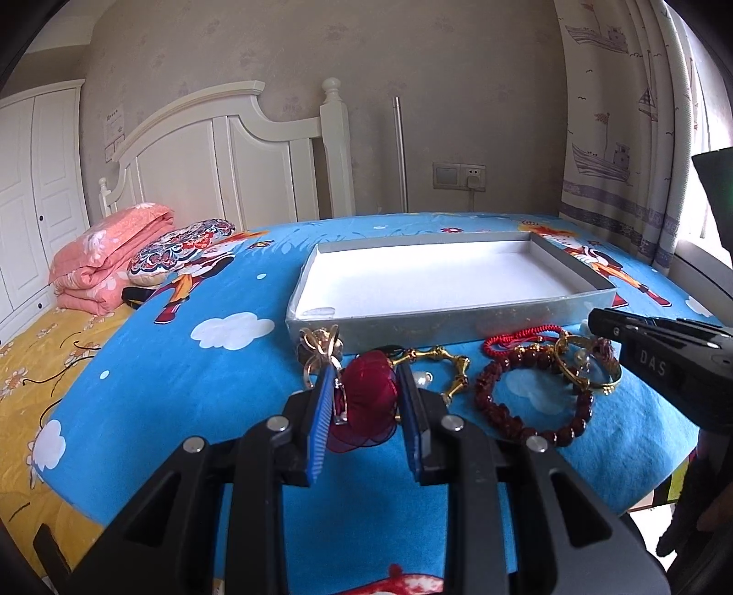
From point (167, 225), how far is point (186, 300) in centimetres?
100.5

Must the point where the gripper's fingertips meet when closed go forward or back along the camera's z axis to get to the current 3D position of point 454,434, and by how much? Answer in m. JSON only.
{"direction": "back", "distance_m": 0.063}

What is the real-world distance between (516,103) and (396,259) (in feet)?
2.669

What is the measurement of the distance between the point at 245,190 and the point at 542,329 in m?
1.035

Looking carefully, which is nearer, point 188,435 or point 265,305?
point 188,435

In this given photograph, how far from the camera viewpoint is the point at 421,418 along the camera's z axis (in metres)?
0.076

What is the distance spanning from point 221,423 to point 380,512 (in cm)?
11.1

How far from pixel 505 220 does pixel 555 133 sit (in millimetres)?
540

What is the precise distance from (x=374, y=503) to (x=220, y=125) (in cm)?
117.4

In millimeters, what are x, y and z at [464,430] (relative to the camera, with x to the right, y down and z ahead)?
(27, 35, 68)

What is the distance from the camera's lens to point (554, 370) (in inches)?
6.29

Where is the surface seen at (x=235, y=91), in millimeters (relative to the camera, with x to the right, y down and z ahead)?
(-463, -747, 715)

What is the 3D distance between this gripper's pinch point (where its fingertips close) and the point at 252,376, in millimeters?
101

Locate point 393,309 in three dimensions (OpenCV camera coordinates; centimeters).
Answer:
(2.4, 0.7, 25.0)

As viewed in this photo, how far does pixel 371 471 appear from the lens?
12.2 cm

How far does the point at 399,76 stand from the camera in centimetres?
69.1

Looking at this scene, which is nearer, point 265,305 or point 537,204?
point 265,305

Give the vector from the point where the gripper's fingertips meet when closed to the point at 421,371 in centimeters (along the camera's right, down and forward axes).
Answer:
(3.5, 0.9, 3.9)

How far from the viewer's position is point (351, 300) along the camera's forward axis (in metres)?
0.267

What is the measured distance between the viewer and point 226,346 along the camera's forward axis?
221 millimetres

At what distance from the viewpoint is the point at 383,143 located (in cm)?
81.6

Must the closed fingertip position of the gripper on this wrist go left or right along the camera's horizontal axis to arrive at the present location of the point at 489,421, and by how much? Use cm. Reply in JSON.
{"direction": "right", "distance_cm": 6.9}

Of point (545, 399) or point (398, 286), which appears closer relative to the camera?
point (545, 399)

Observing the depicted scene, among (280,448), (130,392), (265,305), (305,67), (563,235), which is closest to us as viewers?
(280,448)

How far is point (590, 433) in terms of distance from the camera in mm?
113

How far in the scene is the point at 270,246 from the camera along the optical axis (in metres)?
0.450

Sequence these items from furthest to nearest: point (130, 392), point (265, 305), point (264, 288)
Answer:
1. point (264, 288)
2. point (265, 305)
3. point (130, 392)
